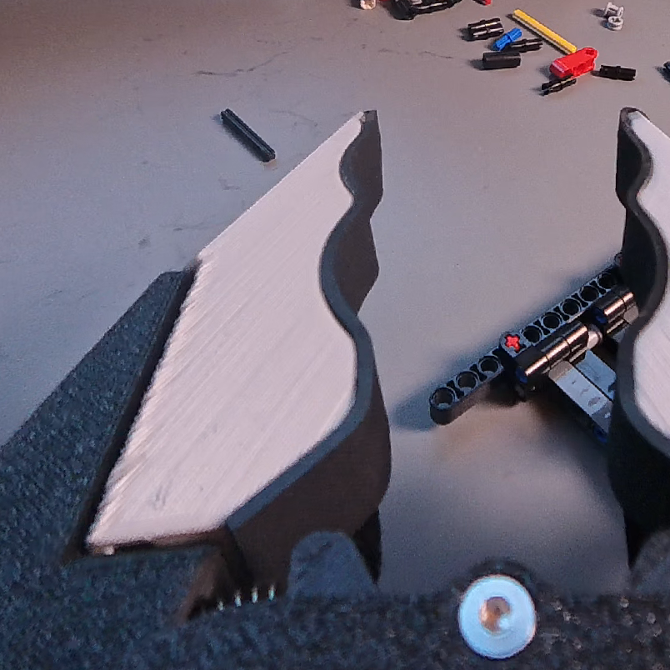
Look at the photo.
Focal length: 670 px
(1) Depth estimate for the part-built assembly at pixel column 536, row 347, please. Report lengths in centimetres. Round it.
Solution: 19
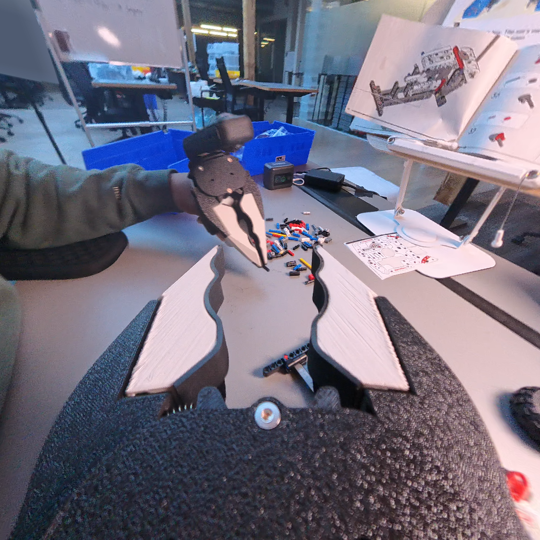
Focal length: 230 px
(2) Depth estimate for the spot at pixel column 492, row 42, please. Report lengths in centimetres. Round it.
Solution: 29
